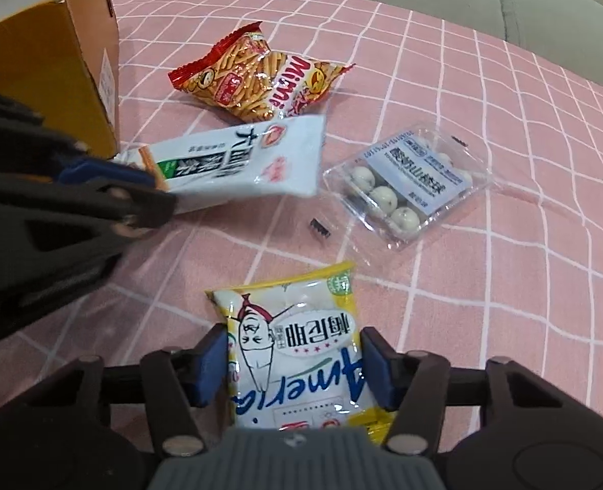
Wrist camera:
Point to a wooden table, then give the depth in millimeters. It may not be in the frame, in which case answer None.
None
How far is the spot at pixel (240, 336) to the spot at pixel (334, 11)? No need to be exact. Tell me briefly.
That's roughly 364 millimeters.
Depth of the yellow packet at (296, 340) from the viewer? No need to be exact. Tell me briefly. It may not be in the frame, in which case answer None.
Around 135 millimeters.
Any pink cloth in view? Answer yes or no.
Yes.
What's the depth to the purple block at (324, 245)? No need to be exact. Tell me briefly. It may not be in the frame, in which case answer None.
None
